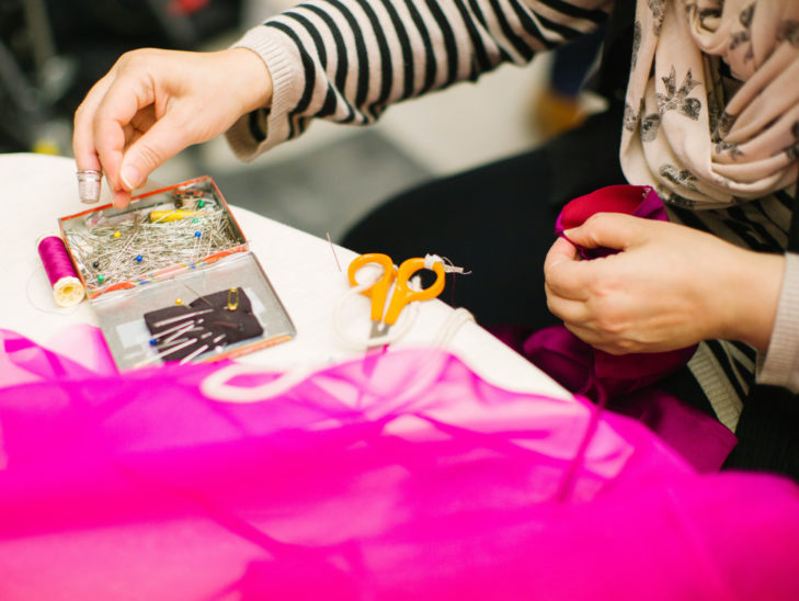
Along the camera's viewing axis, pixel <8, 429> is fifty-one centimetres out.
Looking through the camera, the orange handled scissors at <398, 291> is about fifty-seven centimetres away.
The vector from the orange handled scissors at <398, 291> to the sewing pin box at <173, 278> has a length of fifteen centimetres.
